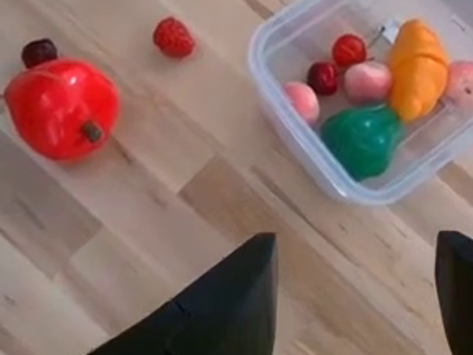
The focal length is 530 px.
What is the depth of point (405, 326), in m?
0.35
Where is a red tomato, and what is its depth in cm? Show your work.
Location: (61, 95)
Edges: (18, 132), (111, 85)
Apparent size = √((111 − 18)² + (132 − 85)²) = 104 px
Real size ≈ 5.7 cm
Depth = focal length × real size / apparent size = 530 × 5.7 / 104 = 29.0 cm
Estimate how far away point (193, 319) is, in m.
0.07
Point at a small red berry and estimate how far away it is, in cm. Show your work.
Location: (174, 40)
Edges: (157, 23), (189, 54)
Apparent size = √((189 − 157)² + (54 − 23)²) = 45 px
Real size ≈ 2.8 cm
Depth = focal length × real size / apparent size = 530 × 2.8 / 45 = 33.0 cm
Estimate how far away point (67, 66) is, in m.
0.30
